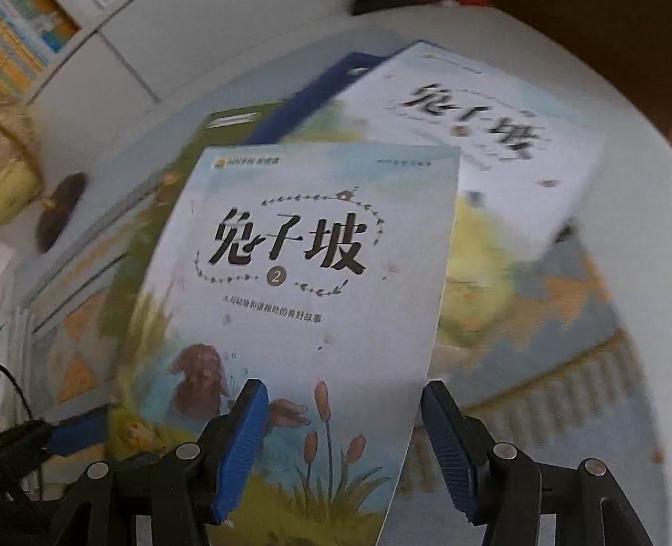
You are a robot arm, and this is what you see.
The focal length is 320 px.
- Give me the depth of the similar pale book at (484, 126).
A. 26 cm
B. 16 cm
- B.
- Compute the depth of the spot at pixel (569, 419) in camera coordinates.
A. 10 cm
B. 5 cm
C. 3 cm
D. 20 cm
- A.
- Which is nearest the camera out of the spot at pixel (233, 483) and the spot at pixel (576, 395)?
A. the spot at pixel (576, 395)
B. the spot at pixel (233, 483)
- B.
- The spot at pixel (214, 125) or the spot at pixel (488, 302), which one's closer?
A. the spot at pixel (214, 125)
B. the spot at pixel (488, 302)
- B.
- How far back from the lens is the spot at pixel (332, 293)?
A. 29 cm
B. 14 cm
C. 58 cm
D. 7 cm
- B.
